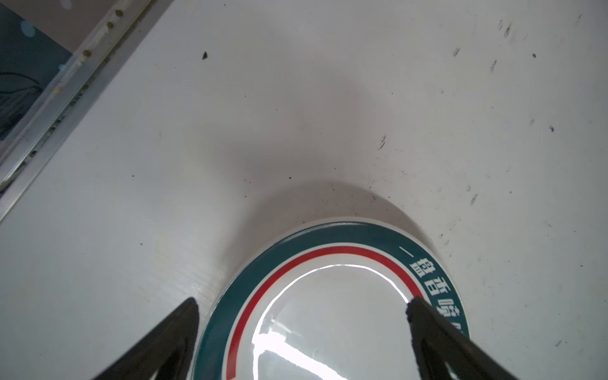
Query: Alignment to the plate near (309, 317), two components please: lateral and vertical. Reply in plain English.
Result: For the TCP to aim directly at the plate near (309, 317), the required in-plane correction is 0.2 inches right and 2.5 inches down.
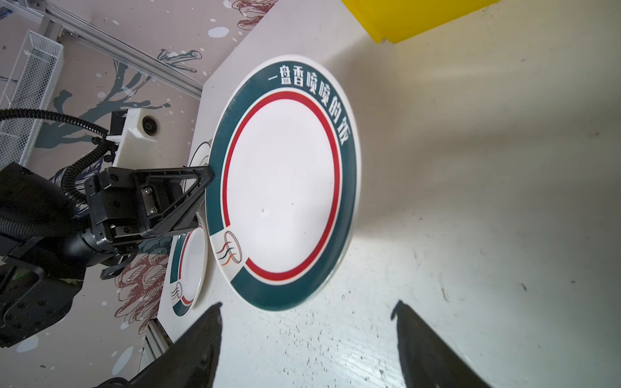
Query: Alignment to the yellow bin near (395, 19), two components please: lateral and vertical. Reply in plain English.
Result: For the TCP to aim directly at the yellow bin near (395, 19), the required in-plane correction is 3.2 inches right and 5.1 inches up.
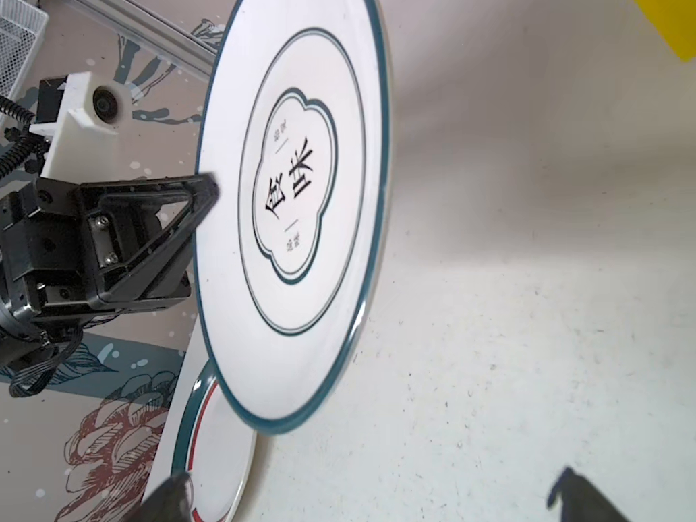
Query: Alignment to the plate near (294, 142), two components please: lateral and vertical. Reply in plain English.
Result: For the TCP to aim directly at the plate near (294, 142), the required in-plane correction is 1.2 inches left and 1.4 inches up.
